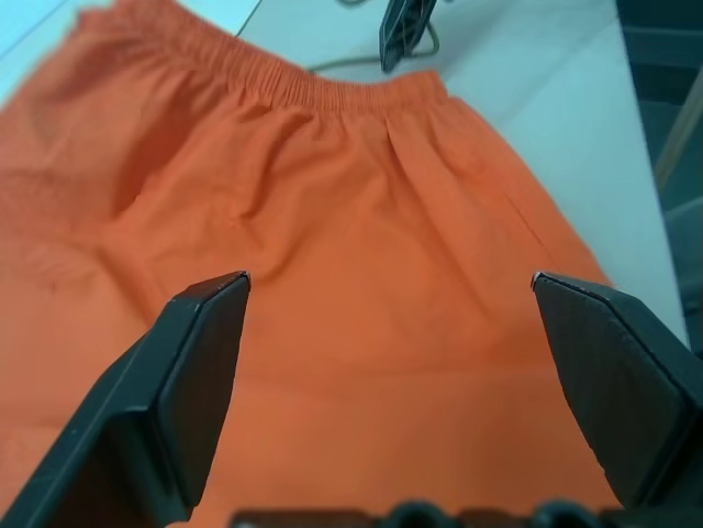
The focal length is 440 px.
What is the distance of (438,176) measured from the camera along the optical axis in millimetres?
265

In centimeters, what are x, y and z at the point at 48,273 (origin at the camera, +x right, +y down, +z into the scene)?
(-19.0, 0.5, 27.0)

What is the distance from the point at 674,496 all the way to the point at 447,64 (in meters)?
0.355

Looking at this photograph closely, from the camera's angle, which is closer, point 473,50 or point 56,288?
point 56,288

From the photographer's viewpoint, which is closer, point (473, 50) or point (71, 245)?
point (71, 245)

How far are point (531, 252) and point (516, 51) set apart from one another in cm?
21.5

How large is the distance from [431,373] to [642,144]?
0.203 meters

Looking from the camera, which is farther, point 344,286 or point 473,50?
point 473,50

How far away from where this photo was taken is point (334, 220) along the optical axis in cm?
26.4

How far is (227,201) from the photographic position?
276 mm

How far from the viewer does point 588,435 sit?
82 mm

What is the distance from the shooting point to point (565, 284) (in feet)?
0.300

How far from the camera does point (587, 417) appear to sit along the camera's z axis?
8.3 cm

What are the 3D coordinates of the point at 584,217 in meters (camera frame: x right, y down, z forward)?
(0.133, -0.027, 0.243)

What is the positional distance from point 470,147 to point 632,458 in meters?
0.225

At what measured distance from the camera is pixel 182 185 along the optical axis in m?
0.281

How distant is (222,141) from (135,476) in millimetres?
258

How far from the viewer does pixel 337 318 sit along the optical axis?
0.747 feet

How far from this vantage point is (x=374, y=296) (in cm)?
23.3

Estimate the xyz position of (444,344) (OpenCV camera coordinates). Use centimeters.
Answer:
(4.5, 3.8, 20.8)

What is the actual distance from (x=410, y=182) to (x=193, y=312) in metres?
0.215
